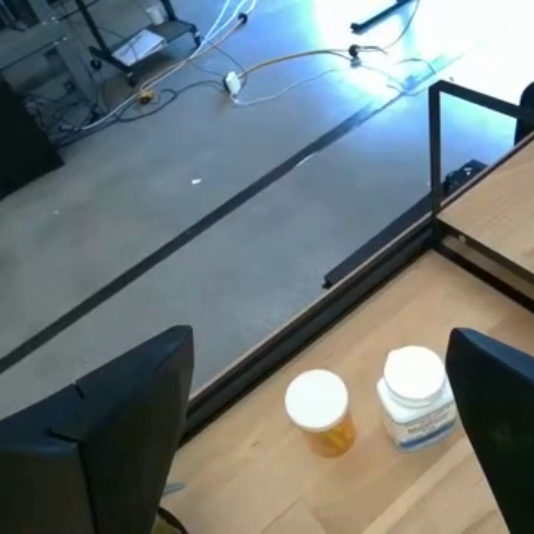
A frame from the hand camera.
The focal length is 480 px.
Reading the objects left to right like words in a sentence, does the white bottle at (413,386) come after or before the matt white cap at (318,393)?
after
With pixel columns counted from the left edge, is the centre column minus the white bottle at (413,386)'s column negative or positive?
negative
